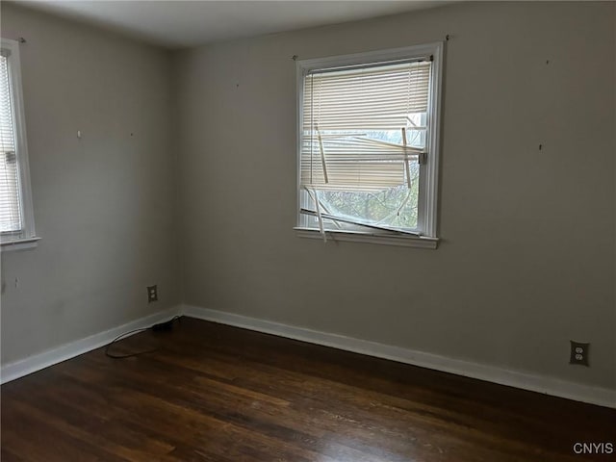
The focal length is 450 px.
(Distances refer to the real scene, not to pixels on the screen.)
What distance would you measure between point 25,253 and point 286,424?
1962 mm

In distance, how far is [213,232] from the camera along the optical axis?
149 inches

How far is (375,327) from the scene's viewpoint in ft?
10.4

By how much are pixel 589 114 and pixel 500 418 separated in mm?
1700

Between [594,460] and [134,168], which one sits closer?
[594,460]

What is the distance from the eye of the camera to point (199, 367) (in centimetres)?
299

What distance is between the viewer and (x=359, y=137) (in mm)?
3061

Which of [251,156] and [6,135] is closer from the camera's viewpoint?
[6,135]

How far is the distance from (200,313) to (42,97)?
2.06m

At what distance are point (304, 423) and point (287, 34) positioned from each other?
2601 mm

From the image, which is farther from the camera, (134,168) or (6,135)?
(134,168)

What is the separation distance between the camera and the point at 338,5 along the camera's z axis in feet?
8.80

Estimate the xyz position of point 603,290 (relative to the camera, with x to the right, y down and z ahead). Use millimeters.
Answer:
(1632, 327, 2467)

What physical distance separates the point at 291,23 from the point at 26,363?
9.28ft

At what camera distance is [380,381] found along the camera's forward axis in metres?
2.79

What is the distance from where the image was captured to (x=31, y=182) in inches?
112

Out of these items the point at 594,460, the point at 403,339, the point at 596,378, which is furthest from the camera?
the point at 403,339

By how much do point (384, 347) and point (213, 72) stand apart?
8.26 feet

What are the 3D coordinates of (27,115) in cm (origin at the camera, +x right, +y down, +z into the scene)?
(-175, -72, 279)

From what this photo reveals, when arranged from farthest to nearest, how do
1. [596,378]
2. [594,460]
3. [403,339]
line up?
1. [403,339]
2. [596,378]
3. [594,460]

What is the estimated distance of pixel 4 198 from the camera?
2742 millimetres

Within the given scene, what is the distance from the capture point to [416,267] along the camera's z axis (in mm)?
2971

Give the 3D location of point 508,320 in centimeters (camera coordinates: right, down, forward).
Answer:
(123, 54, 273)
